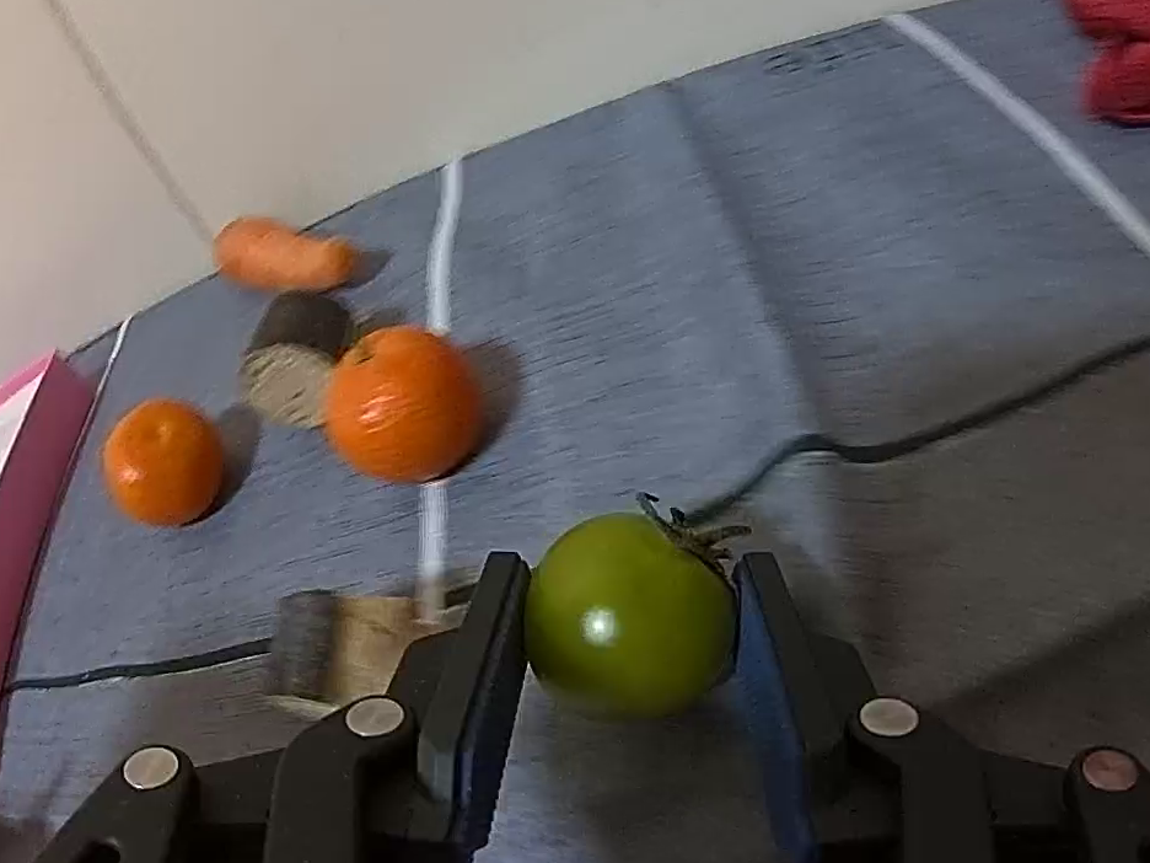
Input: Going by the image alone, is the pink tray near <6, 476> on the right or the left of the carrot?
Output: Left
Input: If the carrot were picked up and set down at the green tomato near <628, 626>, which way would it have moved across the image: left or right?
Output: Right
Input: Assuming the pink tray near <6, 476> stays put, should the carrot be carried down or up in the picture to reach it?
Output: Down
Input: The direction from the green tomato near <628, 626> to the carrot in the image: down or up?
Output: Up
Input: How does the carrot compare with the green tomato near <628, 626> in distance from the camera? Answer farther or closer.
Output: Farther
